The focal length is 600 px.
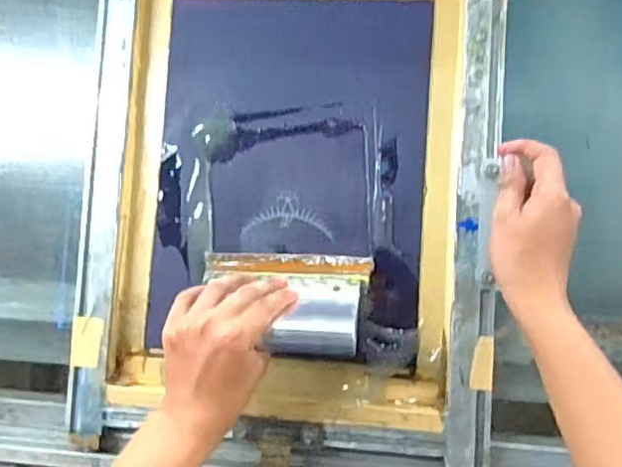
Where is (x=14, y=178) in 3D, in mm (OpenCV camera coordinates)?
(-318, -59, 636)

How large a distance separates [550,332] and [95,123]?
463 mm

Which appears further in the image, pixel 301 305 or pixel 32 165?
pixel 32 165

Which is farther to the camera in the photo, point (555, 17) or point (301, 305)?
point (555, 17)

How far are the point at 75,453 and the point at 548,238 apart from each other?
488 mm

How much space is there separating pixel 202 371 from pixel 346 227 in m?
0.21

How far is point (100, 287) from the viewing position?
23.53 inches

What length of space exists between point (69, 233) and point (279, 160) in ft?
0.77

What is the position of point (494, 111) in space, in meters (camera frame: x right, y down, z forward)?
(0.170, -0.113, 0.566)

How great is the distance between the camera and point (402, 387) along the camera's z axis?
0.58 m

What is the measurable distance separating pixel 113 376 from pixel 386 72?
410 millimetres

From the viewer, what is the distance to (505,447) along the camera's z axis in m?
0.60

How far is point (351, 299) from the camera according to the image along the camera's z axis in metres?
0.53

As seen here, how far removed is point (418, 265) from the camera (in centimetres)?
58.8

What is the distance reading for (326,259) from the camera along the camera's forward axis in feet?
1.94

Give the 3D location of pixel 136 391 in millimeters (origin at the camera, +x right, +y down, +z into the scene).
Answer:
(-175, 158, 602)

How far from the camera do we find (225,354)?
0.47m

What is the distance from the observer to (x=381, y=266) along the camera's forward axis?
59.2cm

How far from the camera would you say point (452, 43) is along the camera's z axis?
1.958ft

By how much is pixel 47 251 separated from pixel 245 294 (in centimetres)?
26.0
